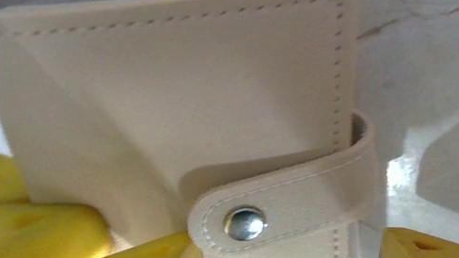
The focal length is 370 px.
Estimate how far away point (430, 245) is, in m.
0.08
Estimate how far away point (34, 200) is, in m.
0.09
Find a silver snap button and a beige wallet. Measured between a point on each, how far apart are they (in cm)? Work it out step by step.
Silver snap button: at (245, 222), depth ≈ 8.2 cm
Beige wallet: at (173, 97), depth ≈ 7.4 cm
Offset in the image plane ≈ 3.1 cm
Depth offset = 8.2 − 7.4 = 0.8 cm
Straight-line distance = √(offset in the image plane² + depth offset²) = √(3.1² + 0.8²) = 3.2 cm
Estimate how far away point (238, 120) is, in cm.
7.7
